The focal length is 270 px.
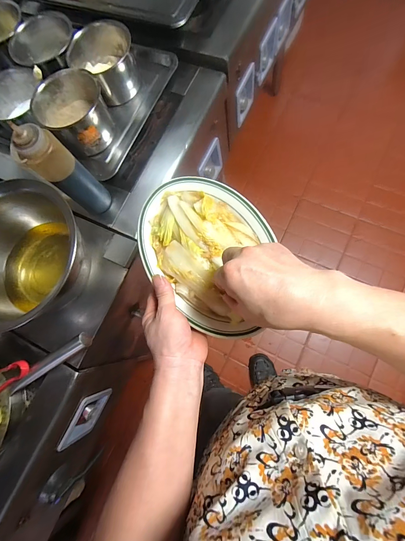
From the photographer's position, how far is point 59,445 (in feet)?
2.20

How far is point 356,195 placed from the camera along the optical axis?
139.2 cm

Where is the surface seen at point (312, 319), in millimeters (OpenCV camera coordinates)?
(99, 44, 244)

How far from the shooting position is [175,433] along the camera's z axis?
308 millimetres

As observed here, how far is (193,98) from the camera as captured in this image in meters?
0.71

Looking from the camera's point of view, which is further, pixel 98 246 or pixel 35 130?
pixel 98 246

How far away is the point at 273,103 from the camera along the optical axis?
155.9 cm

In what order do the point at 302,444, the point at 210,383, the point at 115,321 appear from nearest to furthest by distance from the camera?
the point at 302,444 < the point at 115,321 < the point at 210,383

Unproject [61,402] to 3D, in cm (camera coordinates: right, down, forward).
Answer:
(-30.8, 28.8, 59.4)

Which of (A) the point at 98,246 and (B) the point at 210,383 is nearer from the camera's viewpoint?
(A) the point at 98,246

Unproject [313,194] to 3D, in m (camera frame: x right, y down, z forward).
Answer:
(0.578, -0.396, 1.413)

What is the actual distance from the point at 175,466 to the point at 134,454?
48 mm

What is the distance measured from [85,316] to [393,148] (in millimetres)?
1604

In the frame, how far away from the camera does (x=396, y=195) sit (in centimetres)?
134.0

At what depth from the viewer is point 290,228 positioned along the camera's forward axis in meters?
1.40

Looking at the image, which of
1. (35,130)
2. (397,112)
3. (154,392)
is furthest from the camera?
(397,112)

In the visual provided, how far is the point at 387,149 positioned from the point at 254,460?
5.365 feet

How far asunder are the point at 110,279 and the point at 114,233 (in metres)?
0.13

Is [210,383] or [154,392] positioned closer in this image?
[154,392]

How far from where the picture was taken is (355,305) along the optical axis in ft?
0.78

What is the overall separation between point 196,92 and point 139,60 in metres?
0.22

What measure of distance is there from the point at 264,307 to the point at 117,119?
27.48 inches

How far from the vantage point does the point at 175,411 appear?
314mm
